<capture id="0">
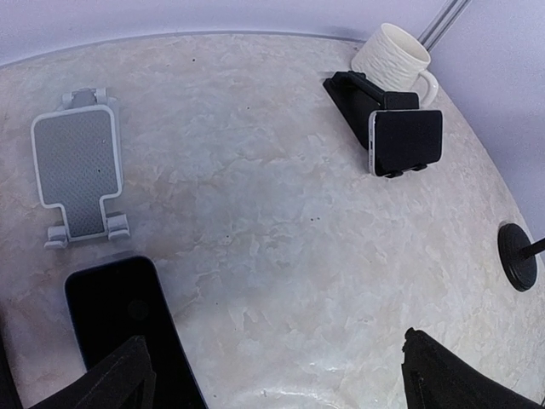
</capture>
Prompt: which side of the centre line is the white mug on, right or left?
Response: right

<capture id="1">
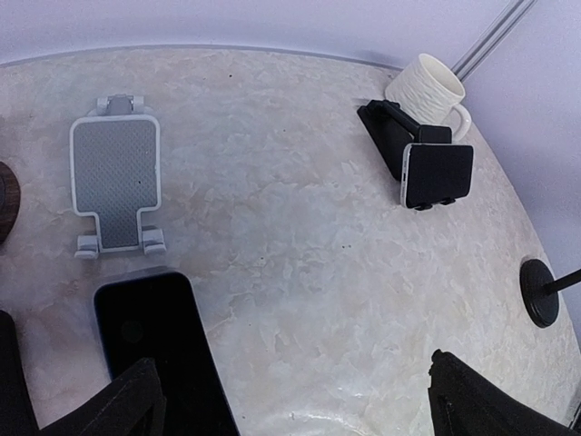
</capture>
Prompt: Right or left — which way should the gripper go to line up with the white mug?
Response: right

